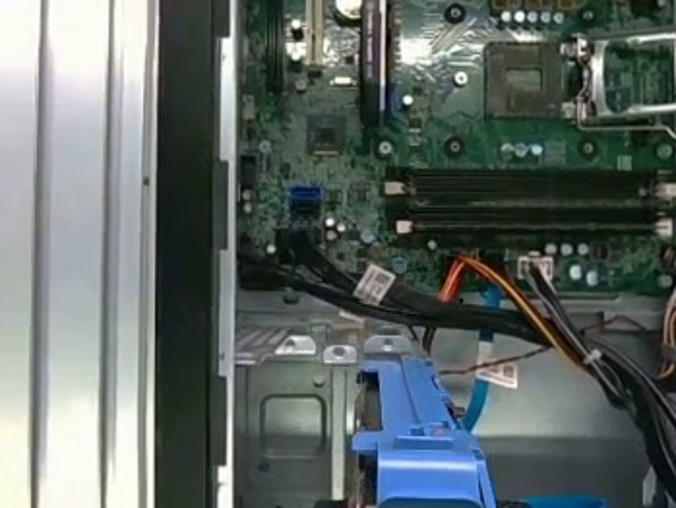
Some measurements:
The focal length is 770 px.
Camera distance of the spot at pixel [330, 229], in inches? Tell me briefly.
From where the picture was taken, the spot at pixel [330, 229] is about 16.7 inches away.
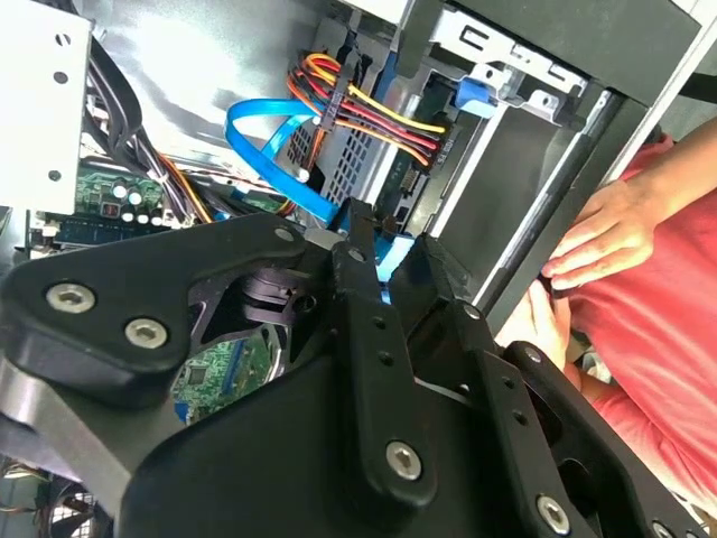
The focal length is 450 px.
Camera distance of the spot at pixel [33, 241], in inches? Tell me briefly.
From where the picture was taken, the spot at pixel [33, 241] is about 10.7 inches away.
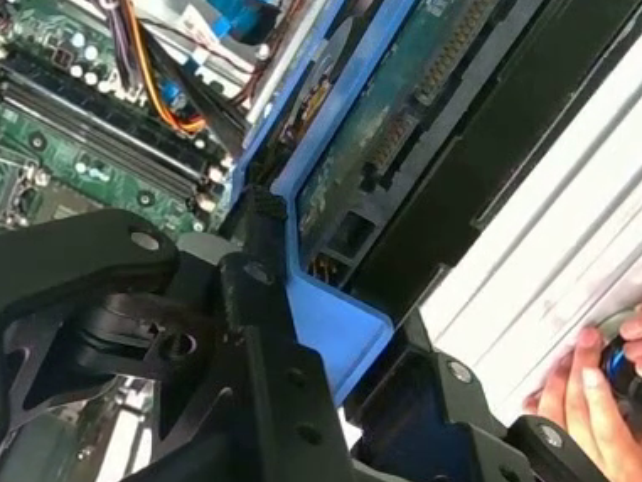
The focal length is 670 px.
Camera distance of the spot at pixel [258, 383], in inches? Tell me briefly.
From where the picture was taken, the spot at pixel [258, 383] is about 3.2 inches away.
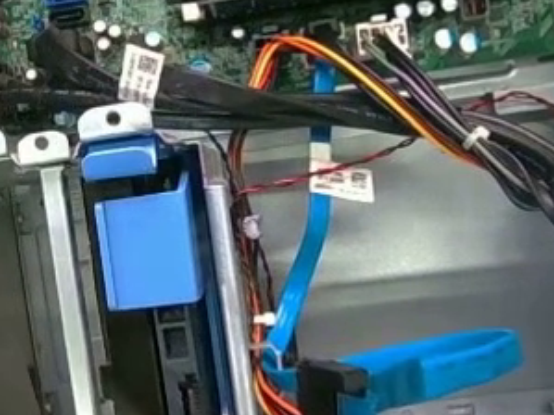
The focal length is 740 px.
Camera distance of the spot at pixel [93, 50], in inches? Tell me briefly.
From where the picture was taken, the spot at pixel [93, 50] is about 11.9 inches away.
